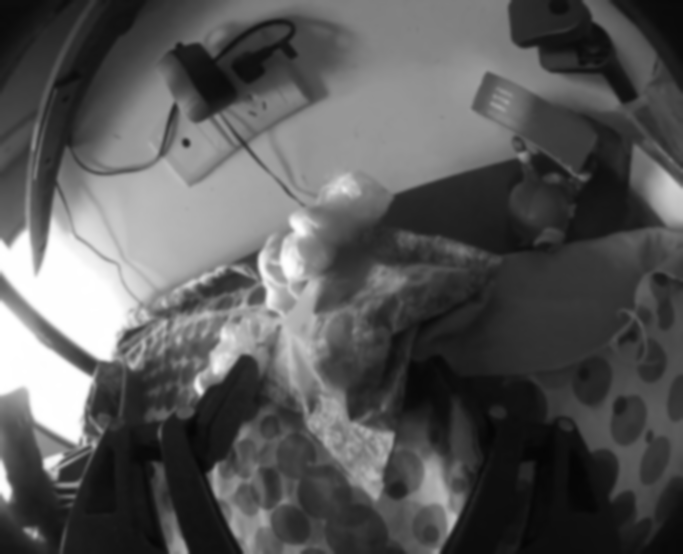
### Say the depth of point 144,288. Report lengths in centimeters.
43.2

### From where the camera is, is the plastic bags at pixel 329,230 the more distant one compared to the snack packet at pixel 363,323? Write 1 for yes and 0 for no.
1

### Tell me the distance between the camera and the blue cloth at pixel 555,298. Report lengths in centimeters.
10.7

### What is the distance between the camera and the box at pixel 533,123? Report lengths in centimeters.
9.1

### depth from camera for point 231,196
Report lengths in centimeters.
26.9

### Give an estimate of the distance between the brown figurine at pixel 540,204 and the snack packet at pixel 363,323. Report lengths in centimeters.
12.1

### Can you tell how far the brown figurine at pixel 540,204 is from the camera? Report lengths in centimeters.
11.1

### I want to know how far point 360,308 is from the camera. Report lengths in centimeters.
10.6

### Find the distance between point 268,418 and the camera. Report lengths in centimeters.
16.2

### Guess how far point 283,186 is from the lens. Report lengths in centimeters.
25.3

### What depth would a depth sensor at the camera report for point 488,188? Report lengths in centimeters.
18.8

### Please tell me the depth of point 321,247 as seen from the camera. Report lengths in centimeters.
13.2

